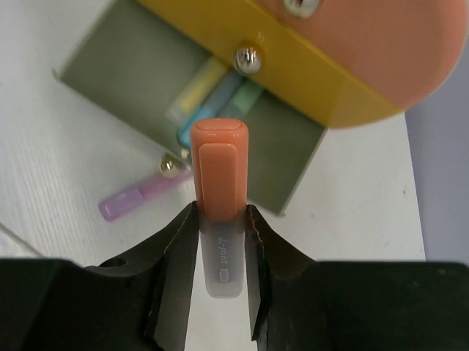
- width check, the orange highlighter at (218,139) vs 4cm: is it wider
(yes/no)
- No.
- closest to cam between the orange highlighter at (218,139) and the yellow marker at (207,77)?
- the orange highlighter
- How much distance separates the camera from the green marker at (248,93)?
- It's about 30.2cm away.
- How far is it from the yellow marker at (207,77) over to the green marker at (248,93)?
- approx 4.5cm
